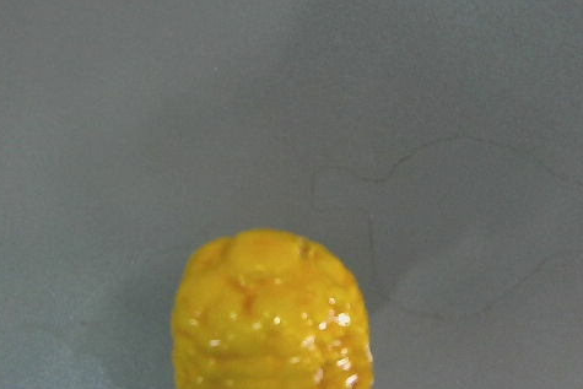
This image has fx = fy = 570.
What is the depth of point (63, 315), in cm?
21.6
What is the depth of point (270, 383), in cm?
12.3
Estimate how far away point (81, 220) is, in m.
0.21
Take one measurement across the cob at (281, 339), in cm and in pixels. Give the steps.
True size ≈ 4.7 cm
Opposite edges: (173, 339), (367, 339)
Size in pixels = 367 - 173 = 194 px
